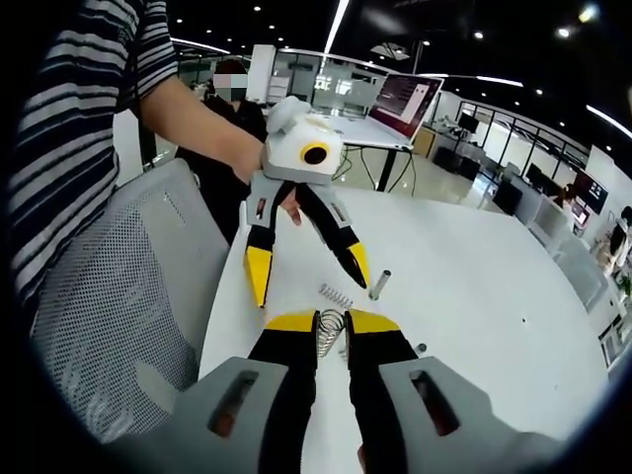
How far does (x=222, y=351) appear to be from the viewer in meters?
0.193

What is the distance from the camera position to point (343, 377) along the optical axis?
0.198m

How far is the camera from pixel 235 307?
0.817 ft

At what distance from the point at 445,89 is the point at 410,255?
19.763 feet

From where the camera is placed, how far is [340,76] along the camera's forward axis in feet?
13.450

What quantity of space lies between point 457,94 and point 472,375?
20.789 feet

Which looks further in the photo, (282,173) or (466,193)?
(466,193)

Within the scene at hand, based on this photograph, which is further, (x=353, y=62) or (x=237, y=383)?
(x=353, y=62)

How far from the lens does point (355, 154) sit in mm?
3220

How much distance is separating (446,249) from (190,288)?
555 mm

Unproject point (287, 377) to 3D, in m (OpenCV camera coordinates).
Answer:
(-0.012, 0.050, 0.055)

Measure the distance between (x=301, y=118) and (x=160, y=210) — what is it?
20.0 cm

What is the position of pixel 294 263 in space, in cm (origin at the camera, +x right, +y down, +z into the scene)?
(-5.1, 6.2, 34.5)

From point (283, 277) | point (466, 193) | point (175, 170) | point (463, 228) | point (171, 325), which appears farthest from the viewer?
point (466, 193)

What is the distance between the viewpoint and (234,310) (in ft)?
0.805

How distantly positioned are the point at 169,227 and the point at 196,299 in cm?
10.5

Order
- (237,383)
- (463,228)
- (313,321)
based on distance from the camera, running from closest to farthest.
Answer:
(237,383) < (313,321) < (463,228)

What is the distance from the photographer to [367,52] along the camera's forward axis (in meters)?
3.694

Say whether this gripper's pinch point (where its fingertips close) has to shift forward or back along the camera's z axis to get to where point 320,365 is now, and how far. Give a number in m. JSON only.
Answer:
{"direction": "forward", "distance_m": 0.082}

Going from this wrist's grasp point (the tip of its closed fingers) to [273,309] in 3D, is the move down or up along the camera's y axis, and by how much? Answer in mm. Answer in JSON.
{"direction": "down", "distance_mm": 51}

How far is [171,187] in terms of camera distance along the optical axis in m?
0.218

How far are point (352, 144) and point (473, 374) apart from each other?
0.594 meters

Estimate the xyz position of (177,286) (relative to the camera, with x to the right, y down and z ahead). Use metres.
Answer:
(-0.188, 0.077, 0.209)

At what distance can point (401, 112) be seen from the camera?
611 mm

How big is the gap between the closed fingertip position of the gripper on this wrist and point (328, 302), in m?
0.173

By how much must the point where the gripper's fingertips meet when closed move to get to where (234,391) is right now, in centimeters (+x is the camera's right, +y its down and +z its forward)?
(-3.1, -1.2, -8.2)

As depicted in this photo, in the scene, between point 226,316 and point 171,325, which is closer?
point 171,325
